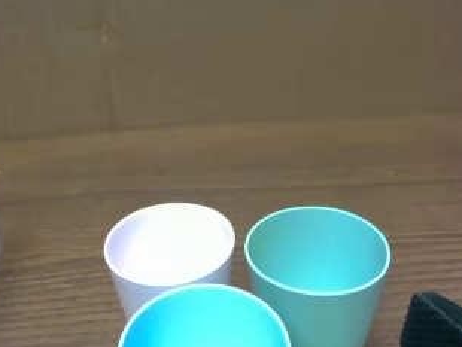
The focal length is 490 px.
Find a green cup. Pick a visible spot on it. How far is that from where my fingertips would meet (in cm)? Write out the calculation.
Where the fingertips would meet: at (166, 321), depth: about 9.5 cm
Green cup: at (315, 249), depth: about 30.6 cm
Forward = object depth - fingertip depth = 30.6 - 9.5 = 21.1 cm
Right of the fingertips: about 9.4 cm
Down from the fingertips: about 3.2 cm
Straight-line distance = sqrt(forward^2 + right^2 + down^2) = sqrt(21.1^2 + 9.4^2 + 3.2^2) = 23.3 cm
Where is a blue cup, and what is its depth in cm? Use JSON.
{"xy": [203, 341], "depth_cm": 25.2}
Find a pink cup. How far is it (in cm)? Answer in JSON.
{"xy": [169, 243], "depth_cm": 31.8}
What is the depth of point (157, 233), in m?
0.316
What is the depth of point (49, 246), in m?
0.427
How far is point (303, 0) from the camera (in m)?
0.557
